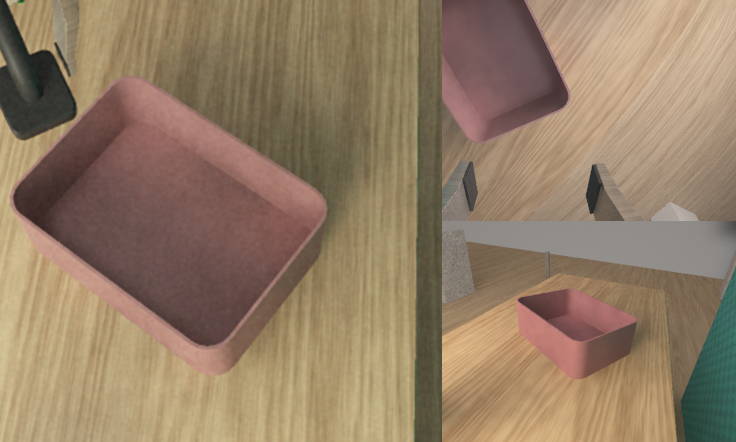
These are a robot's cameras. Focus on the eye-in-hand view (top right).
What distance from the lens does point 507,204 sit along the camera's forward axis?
0.54 meters

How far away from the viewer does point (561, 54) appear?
41.0cm

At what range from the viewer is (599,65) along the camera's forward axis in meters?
0.43

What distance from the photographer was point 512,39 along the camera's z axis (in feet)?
1.23

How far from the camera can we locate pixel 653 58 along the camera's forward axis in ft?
1.50

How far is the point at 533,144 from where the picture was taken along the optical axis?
478 millimetres
